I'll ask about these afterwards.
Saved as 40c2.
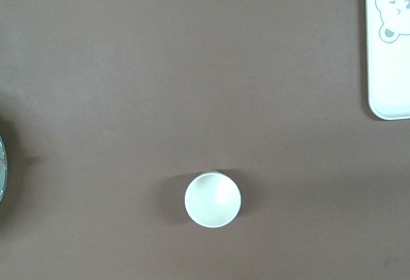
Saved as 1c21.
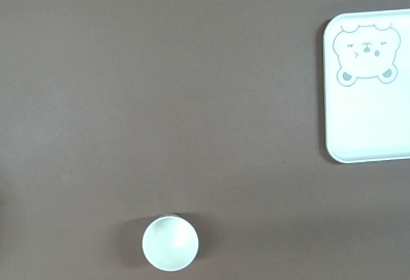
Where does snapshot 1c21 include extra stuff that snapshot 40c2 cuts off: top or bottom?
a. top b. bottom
a

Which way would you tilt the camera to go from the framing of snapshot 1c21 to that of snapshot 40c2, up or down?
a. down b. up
a

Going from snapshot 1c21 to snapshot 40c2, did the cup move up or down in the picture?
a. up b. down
a

